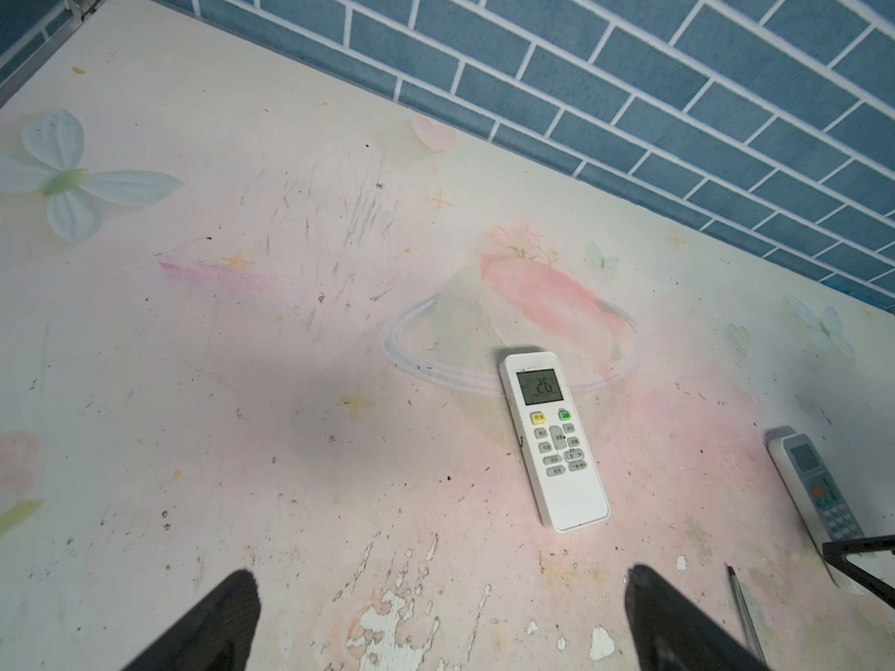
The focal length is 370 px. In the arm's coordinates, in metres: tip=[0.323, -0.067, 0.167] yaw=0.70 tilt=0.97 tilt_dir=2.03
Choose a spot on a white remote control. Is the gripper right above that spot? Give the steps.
White remote control: pixel (555, 442)
Where the gripper would land: (346, 576)
Gap right in the picture ≈ 0.150 m
Gap up in the picture ≈ 0.084 m
Picture right, in the arm's axes = (cos(yaw), sin(yaw)) = (cos(0.70), sin(0.70)) = (0.765, 0.644)
Picture up, in the arm's axes = (-sin(yaw), cos(yaw)) = (-0.644, 0.765)
Move = gap right * picture right + gap up * picture up = 0.150 * (0.765, 0.644) + 0.084 * (-0.644, 0.765) = (0.061, 0.161) m
New position = tip + move = (0.323, -0.067) + (0.061, 0.161) = (0.384, 0.094) m
Distance to move = sqrt(0.061^2 + 0.161^2) = 0.172 m
Lined up (within 0.02 m)? 0.172 >= 0.02, so no
